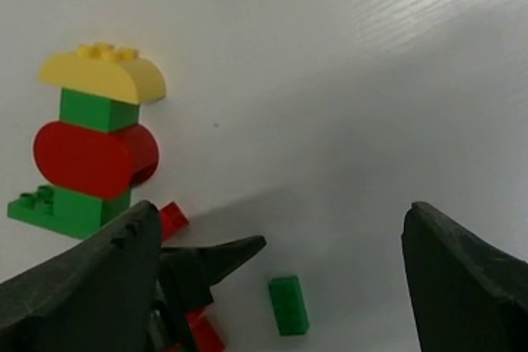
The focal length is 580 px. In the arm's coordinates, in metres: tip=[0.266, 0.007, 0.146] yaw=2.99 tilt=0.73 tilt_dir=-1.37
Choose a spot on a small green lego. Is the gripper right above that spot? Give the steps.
Small green lego: at (286, 293)
Where the gripper would land: (375, 118)
Gap right in the image: about -0.048 m
Gap up in the image: about -0.100 m
Image right, in the arm's axes = (cos(yaw), sin(yaw)) = (cos(2.99), sin(2.99)) = (-0.989, 0.151)
Image up, in the arm's axes = (-sin(yaw), cos(yaw)) = (-0.151, -0.989)
Move = gap right * image right + gap up * image up = -0.048 * (-0.989, 0.151) + (-0.100) * (-0.151, -0.989) = (0.063, 0.092) m
Goal = tip + move = (0.266, 0.007) + (0.063, 0.092) = (0.329, 0.099) m
Length of the move = sqrt(0.063^2 + 0.092^2) = 0.112 m
Lined up (within 0.02 m)? 0.112 >= 0.02, so no
